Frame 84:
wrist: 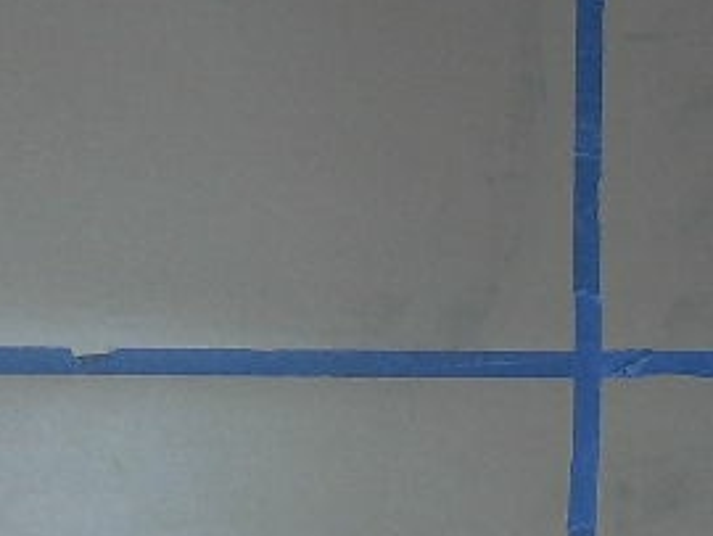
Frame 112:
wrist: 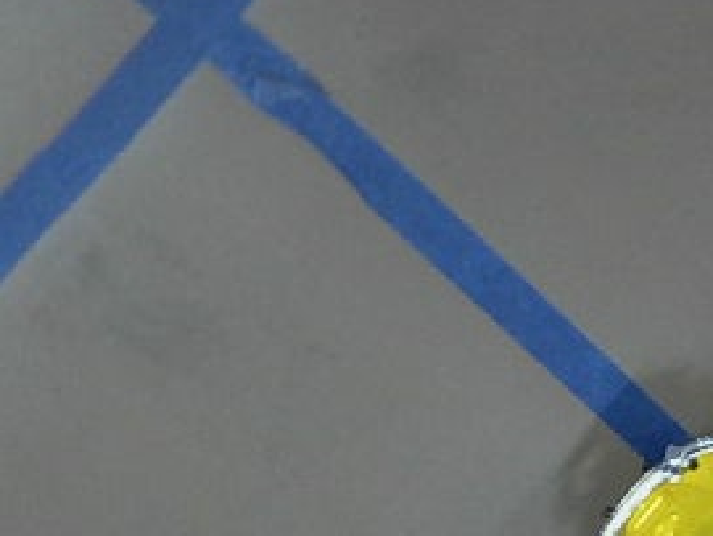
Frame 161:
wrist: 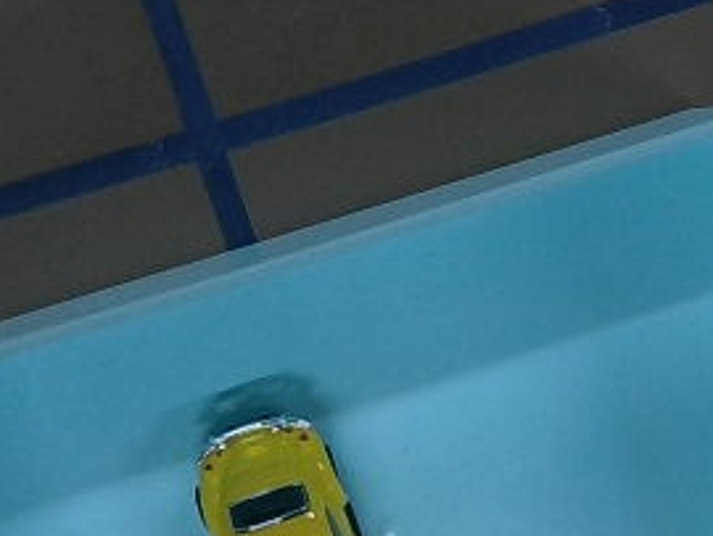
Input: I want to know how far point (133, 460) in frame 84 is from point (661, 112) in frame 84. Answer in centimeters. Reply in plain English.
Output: The straight-line distance between point (133, 460) in frame 84 and point (661, 112) in frame 84 is 23.5 centimetres.
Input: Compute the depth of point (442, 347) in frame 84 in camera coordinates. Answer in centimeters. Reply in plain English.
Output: The range from the camera to point (442, 347) in frame 84 is 45.8 centimetres.
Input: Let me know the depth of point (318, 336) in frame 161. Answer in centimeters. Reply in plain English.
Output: From where the picture was taken, point (318, 336) in frame 161 is about 42.3 centimetres away.
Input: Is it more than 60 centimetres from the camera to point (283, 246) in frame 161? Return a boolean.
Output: false
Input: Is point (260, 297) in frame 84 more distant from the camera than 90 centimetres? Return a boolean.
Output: false
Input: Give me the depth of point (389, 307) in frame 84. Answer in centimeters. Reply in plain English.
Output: Looking through the camera, point (389, 307) in frame 84 is about 45.9 centimetres away.
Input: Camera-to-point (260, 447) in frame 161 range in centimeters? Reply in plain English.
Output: The depth of point (260, 447) in frame 161 is 40.7 centimetres.
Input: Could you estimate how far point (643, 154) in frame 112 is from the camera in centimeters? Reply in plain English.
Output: Point (643, 154) in frame 112 sits 22.8 centimetres from the camera.
